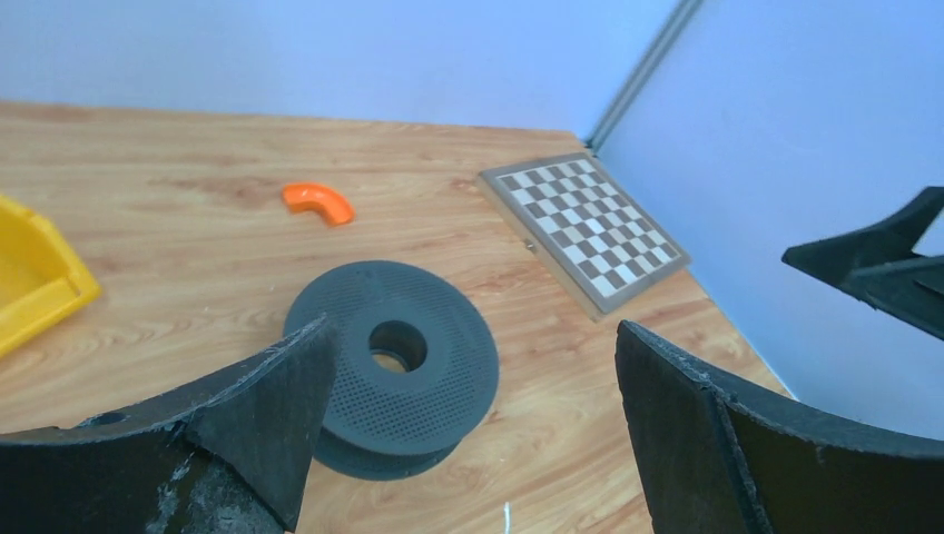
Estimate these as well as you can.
**Question:** The yellow bin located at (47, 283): left or right of the hand?
[A] right
[B] left
**Answer:** [B]

**Question:** Determine the axial distance between the fingertips and the dark grey perforated spool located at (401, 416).
[A] 4.1 centimeters
[B] 7.4 centimeters
**Answer:** [B]

**Question:** How much farther forward along the gripper's axis is the yellow bin than the fingertips?
[A] 27.3 centimeters
[B] 16.2 centimeters
**Answer:** [B]

**Question:** Measure the sideways offset of the dark grey perforated spool from the jaws.
[A] left: 6.4 centimeters
[B] right: 6.4 centimeters
**Answer:** [A]

